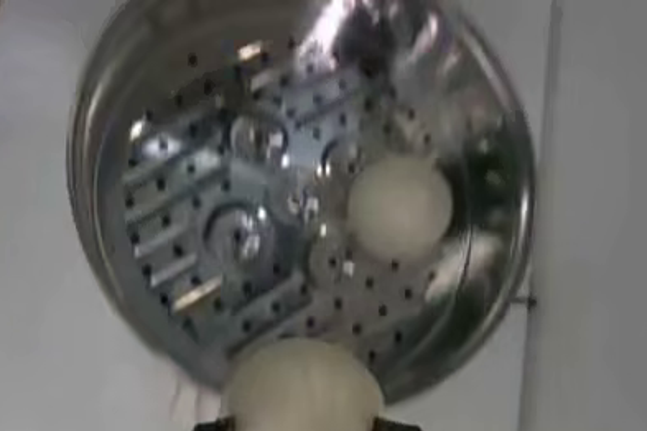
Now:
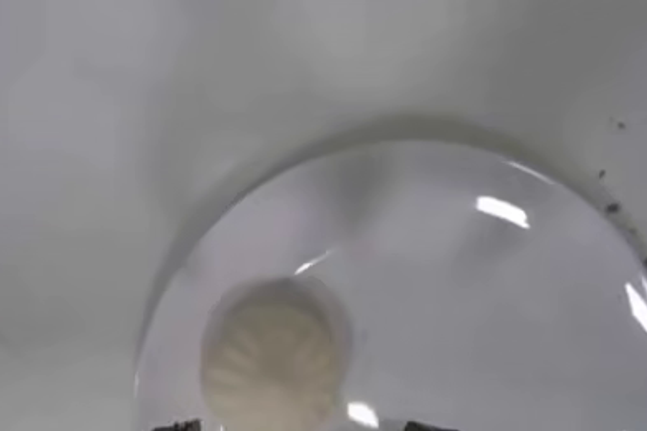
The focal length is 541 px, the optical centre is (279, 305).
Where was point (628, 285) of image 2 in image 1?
out of view
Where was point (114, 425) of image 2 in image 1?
out of view
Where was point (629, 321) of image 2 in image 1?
out of view
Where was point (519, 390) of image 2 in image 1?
out of view
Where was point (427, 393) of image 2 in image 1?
out of view
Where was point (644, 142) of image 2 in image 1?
out of view
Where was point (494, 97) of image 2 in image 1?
out of view
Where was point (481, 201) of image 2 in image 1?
out of view
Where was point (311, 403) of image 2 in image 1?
out of view
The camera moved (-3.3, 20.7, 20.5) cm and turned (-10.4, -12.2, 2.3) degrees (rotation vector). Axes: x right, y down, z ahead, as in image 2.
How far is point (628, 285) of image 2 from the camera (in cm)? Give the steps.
In image 1: out of view, so can't triangulate
Depth by eye ≈ 30.8 cm
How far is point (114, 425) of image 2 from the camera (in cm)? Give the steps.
In image 1: out of view, so can't triangulate
Depth by eye ≈ 33.5 cm
